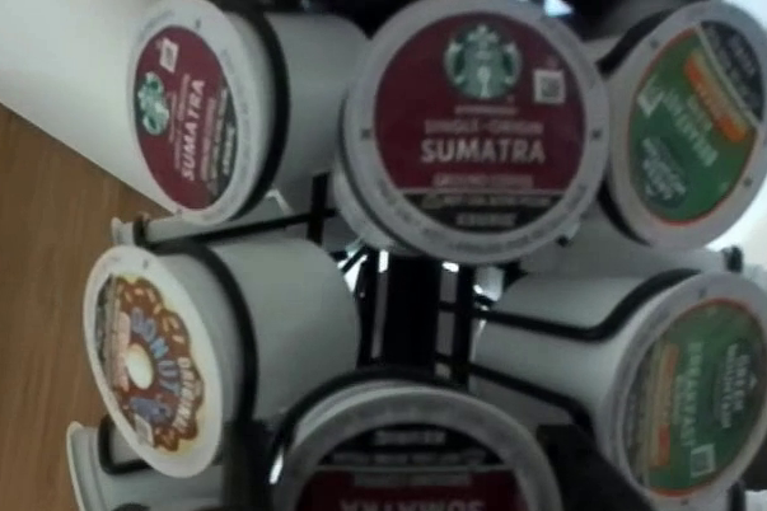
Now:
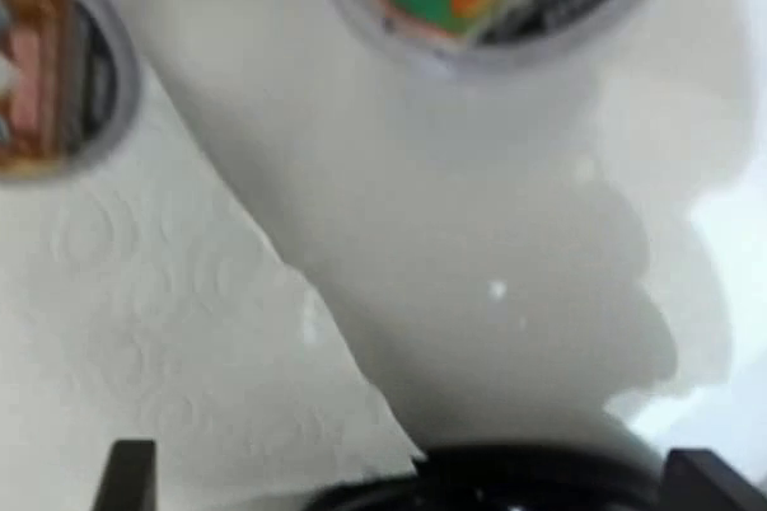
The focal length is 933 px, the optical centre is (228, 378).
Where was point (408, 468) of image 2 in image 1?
out of view
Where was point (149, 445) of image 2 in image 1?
moved
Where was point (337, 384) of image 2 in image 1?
out of view
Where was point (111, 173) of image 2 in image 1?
out of view
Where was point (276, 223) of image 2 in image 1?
out of view
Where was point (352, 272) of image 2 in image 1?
out of view
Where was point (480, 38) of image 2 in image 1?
out of view
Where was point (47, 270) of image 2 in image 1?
out of view
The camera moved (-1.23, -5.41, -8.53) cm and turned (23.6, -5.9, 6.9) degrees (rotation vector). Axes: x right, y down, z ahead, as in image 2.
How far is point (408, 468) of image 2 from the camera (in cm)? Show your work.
Same point in image 1: out of view, so can't triangulate
Depth ≈ 31.4 cm
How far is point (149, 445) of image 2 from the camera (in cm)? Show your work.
Same point in image 1: it moved, so can't triangulate
Depth ≈ 15.0 cm
